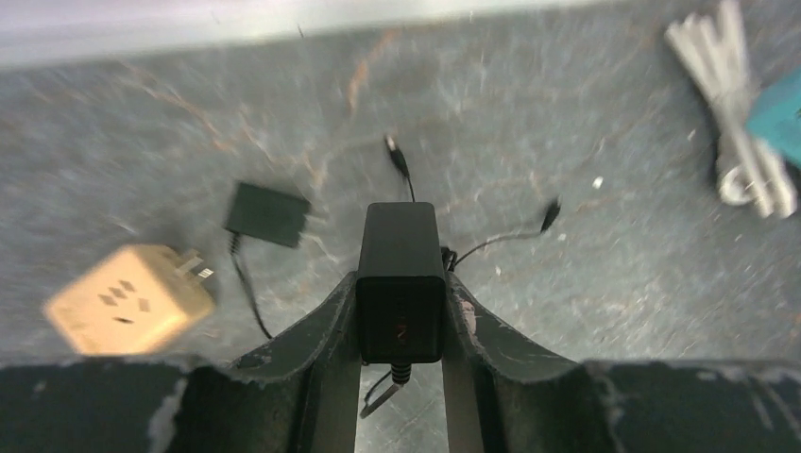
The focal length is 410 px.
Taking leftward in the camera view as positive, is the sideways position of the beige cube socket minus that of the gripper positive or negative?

Positive

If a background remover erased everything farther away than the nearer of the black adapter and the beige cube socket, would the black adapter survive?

Yes

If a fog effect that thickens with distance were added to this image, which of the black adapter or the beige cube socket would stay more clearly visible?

The black adapter

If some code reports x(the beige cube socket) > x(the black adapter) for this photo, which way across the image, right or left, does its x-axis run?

Left

